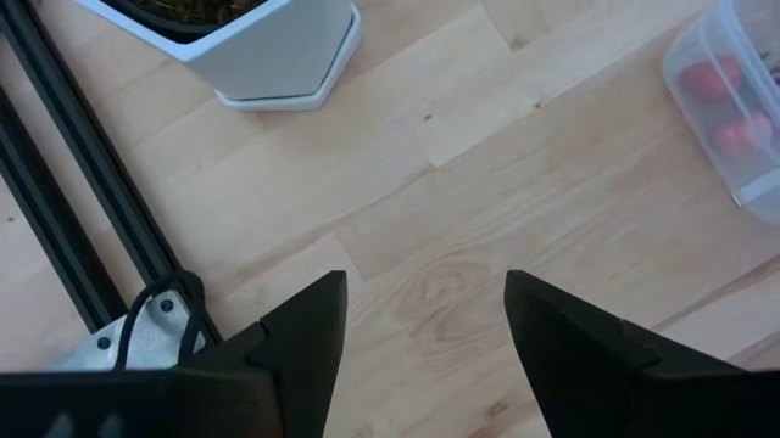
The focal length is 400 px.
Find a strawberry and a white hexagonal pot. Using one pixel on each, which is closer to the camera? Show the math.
Strawberry: pixel (737, 140), depth ≈ 25.5 cm
White hexagonal pot: pixel (272, 59), depth ≈ 21.7 cm
Depths: 21.7 < 25.5
Answer: white hexagonal pot
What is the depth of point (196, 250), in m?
0.312
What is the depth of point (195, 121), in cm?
31.3
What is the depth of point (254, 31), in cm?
17.9
